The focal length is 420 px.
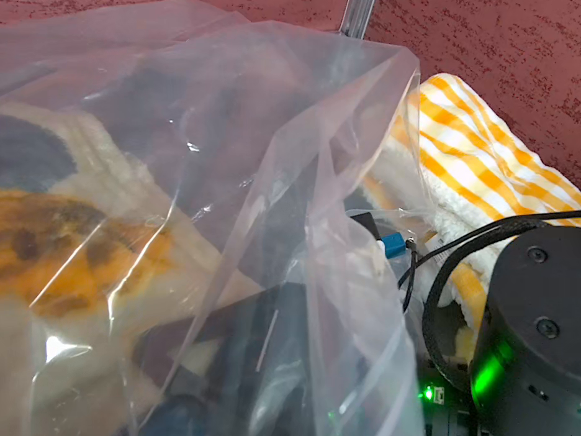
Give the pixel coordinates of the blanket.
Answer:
[28,239]

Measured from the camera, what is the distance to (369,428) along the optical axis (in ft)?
0.29

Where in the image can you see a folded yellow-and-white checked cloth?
(472,149)

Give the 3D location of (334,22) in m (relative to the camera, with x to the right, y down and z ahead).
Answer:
(0.086, -0.336, 0.758)

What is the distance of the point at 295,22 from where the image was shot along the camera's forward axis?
0.71 m

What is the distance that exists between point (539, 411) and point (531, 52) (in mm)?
567

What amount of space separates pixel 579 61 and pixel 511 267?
0.52 meters

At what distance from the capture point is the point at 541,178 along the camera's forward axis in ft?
1.30

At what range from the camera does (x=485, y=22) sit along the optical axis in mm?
582

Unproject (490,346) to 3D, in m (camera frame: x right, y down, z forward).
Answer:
(0.069, 0.041, 0.135)

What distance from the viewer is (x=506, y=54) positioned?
568 millimetres

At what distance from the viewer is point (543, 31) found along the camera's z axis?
51.8 centimetres

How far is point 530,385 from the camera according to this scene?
119 millimetres

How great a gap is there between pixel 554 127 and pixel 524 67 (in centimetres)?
9.3

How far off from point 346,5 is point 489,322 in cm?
73.1

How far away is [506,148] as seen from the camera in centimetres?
41.8
